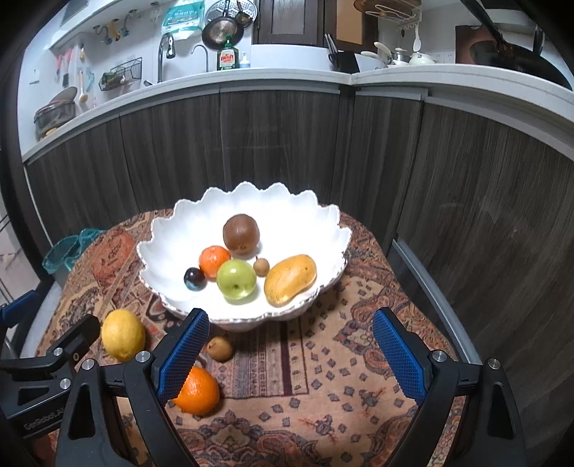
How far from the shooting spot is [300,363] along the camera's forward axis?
0.671 ft

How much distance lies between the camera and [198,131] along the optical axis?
0.626 metres

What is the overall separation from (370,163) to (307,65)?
842mm

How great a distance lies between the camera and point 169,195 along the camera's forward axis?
2.465ft

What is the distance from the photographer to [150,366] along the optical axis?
62 mm

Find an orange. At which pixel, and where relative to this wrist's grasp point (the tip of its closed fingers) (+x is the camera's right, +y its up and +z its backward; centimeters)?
(199,393), offset (-7.6, -8.4, -1.3)

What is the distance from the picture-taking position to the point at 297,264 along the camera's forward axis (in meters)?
0.258

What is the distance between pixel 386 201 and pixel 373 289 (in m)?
0.310

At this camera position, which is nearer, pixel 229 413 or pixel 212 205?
pixel 229 413

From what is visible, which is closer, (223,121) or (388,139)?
(388,139)

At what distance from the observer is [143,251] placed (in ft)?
0.799

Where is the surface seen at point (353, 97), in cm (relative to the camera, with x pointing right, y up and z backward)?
(21.7, 50.8, -60.8)

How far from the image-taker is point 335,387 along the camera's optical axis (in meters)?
0.181

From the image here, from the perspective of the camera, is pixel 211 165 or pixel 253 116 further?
pixel 211 165

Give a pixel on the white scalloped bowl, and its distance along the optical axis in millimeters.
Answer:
[168,230], 306 millimeters

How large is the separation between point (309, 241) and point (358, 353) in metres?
0.178

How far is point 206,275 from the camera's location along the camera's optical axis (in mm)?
275

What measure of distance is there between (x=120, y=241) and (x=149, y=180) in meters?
0.464

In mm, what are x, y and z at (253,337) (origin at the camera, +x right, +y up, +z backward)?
(-41, -99, -229)
